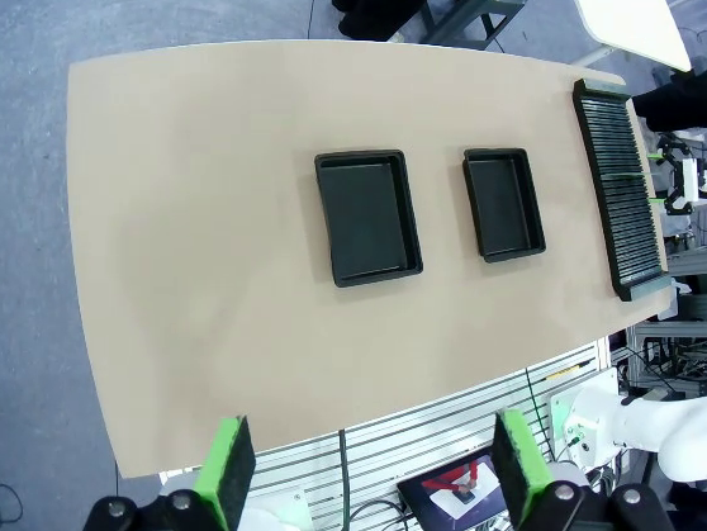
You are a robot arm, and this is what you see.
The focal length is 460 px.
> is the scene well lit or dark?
well lit, with soft even light
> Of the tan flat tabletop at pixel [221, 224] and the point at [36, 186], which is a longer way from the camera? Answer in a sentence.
The point at [36, 186] is deeper.
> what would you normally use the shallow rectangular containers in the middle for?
holding or sorting items
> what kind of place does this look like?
it looks like a robotics lab or workshop with a grey floor.
